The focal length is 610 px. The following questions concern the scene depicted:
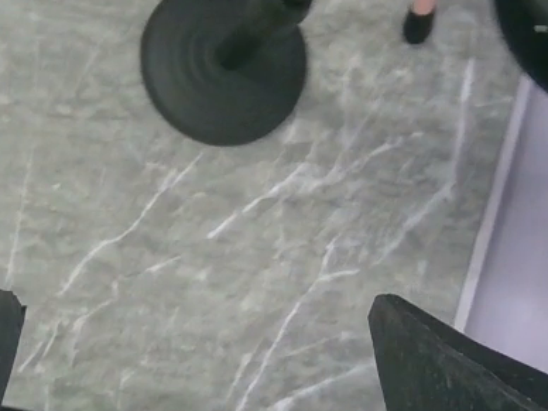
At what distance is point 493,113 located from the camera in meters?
0.46

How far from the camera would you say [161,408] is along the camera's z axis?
403 millimetres

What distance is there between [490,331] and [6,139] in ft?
1.21

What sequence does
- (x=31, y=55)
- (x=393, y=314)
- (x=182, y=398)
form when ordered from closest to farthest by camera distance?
(x=393, y=314)
(x=31, y=55)
(x=182, y=398)

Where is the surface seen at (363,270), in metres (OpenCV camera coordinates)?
(0.062, 0.046, 0.440)

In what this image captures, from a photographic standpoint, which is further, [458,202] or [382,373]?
[458,202]

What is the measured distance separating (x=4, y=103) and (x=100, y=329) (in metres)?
0.16

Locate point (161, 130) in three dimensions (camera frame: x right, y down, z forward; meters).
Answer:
(-0.074, -0.049, 0.398)

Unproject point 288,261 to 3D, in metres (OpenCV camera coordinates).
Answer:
(0.009, 0.039, 0.424)

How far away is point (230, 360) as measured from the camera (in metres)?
0.41

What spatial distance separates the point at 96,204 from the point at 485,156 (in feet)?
0.92

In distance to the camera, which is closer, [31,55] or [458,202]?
[31,55]

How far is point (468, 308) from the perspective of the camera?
46.6 cm

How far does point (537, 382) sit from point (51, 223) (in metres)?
0.34

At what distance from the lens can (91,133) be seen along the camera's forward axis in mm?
386

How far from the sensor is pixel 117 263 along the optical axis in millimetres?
393

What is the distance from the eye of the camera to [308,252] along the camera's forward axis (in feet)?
1.41

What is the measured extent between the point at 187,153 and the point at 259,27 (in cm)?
12.9

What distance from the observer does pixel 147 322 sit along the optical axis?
399mm

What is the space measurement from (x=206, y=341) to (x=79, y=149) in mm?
153

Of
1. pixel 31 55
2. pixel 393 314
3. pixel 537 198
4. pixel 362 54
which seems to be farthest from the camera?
pixel 537 198

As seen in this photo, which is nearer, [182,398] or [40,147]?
[40,147]

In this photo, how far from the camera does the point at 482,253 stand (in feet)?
1.53
